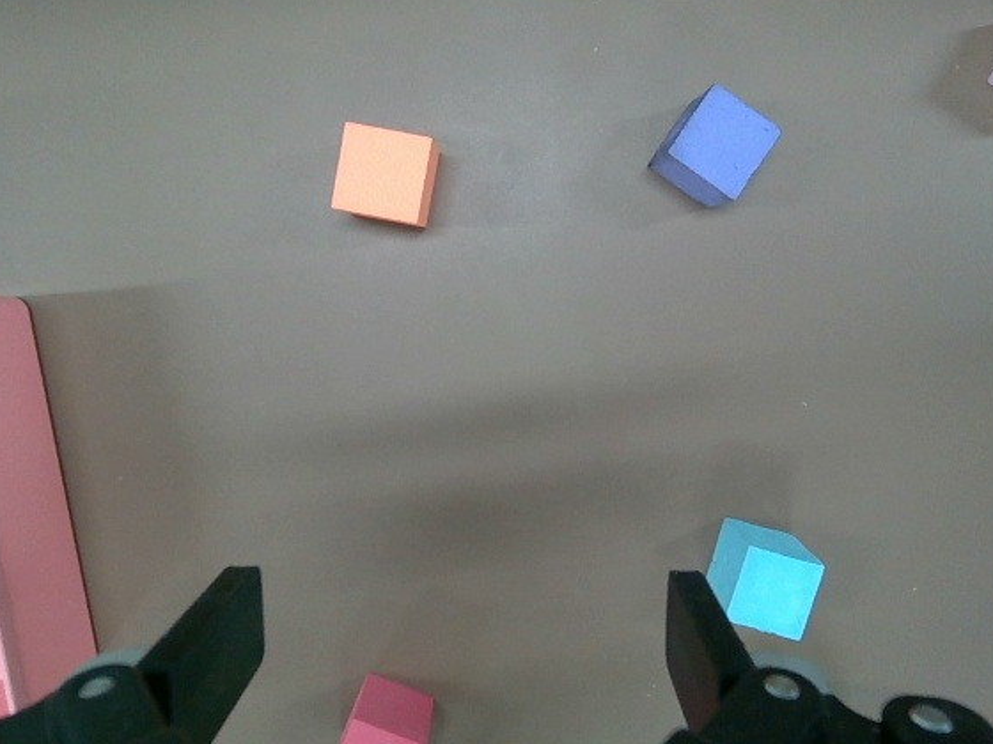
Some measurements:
[request] Give me the range from the camera to the block at (711, 151).
[reply] Approximately 0.469 meters.
[request] How wide do my fingers need to spread to hold the block at (711, 151)?
[reply] Approximately 0.062 meters.
